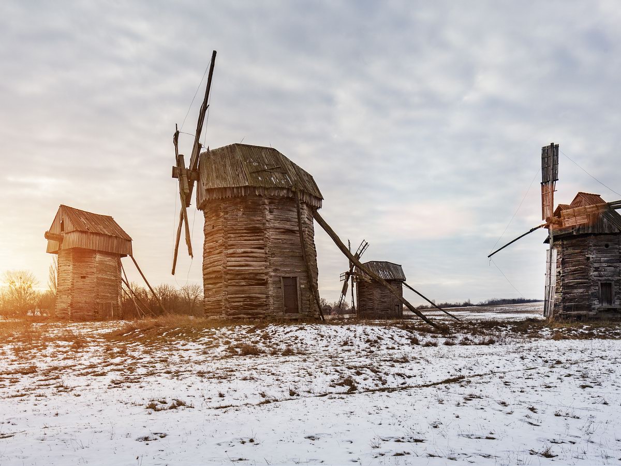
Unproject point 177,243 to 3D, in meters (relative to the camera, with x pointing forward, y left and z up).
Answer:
(26.50, 7.97, -0.63)

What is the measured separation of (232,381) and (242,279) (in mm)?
11402

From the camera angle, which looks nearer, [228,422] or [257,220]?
[228,422]

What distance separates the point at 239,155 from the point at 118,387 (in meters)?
16.5

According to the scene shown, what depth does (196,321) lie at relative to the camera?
23.0m

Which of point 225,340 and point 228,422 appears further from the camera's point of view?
point 225,340

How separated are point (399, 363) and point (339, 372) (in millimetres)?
2696

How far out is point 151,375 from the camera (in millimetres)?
11732

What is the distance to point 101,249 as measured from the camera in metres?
35.7

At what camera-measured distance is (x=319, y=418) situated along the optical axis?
796 centimetres

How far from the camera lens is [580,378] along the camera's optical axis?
11611 mm

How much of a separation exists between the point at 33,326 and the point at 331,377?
26116 millimetres

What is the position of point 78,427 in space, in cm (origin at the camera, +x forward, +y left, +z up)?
(724, 381, -319)

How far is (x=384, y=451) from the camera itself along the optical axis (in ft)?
20.7

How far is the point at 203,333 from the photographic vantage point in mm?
18987

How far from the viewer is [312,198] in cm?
2474

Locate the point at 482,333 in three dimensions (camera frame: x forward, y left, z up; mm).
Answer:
(22825, -8769, -5124)

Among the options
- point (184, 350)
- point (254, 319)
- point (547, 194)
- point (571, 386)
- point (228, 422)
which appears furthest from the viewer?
point (547, 194)

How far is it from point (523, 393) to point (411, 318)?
2809 cm

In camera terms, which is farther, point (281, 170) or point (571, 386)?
point (281, 170)

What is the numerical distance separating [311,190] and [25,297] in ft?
169

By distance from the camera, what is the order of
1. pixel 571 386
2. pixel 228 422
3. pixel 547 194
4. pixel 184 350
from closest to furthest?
1. pixel 228 422
2. pixel 571 386
3. pixel 184 350
4. pixel 547 194

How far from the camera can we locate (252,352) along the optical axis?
15.5 meters
